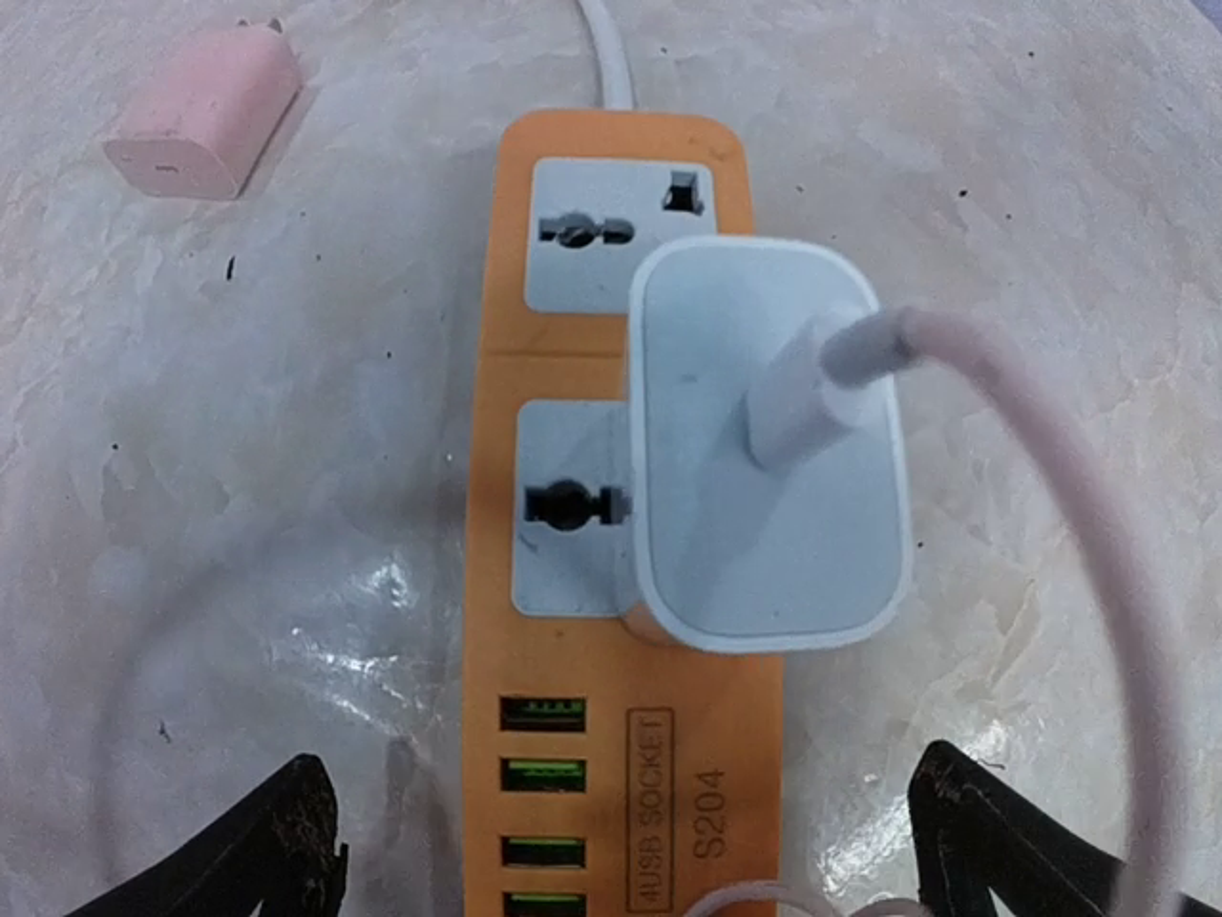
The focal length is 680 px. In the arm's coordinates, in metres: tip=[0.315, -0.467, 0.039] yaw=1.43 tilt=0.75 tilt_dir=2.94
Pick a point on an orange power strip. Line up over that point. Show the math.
Orange power strip: pixel (621, 755)
Going straight down, the gripper lands at: (621, 793)
Offset right in the image ~ 0.000 m
Offset up in the image ~ 0.006 m
Image right, in the arm's axes = (cos(yaw), sin(yaw)) = (cos(1.43), sin(1.43)) = (0.140, 0.990)
Image up, in the arm's axes = (-sin(yaw), cos(yaw)) = (-0.990, 0.140)
Move = offset right * image right + offset up * image up = 0.000 * (0.140, 0.990) + 0.006 * (-0.990, 0.140) = (-0.006, 0.001) m
Target = tip + move = (0.315, -0.467) + (-0.006, 0.001) = (0.309, -0.466) m
Distance to move = sqrt((-0.006)**2 + 0.001**2) = 0.006 m
Already lined up (within 0.02 m)? 0.006 < 0.02, so yes
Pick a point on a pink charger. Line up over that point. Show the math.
Pink charger: pixel (197, 125)
Going straight down, the gripper lands at: (621, 793)
Offset right in the image ~ -0.097 m
Offset up in the image ~ 0.137 m
Image right, in the arm's axes = (cos(yaw), sin(yaw)) = (cos(1.43), sin(1.43)) = (0.140, 0.990)
Image up, in the arm's axes = (-sin(yaw), cos(yaw)) = (-0.990, 0.140)
Move = offset right * image right + offset up * image up = -0.097 * (0.140, 0.990) + 0.137 * (-0.990, 0.140) = (-0.149, -0.077) m
Target = tip + move = (0.315, -0.467) + (-0.149, -0.077) = (0.166, -0.544) m
Distance to move = sqrt((-0.149)**2 + (-0.077)**2) = 0.168 m
Already lined up (within 0.02 m)? 0.168 >= 0.02, so no
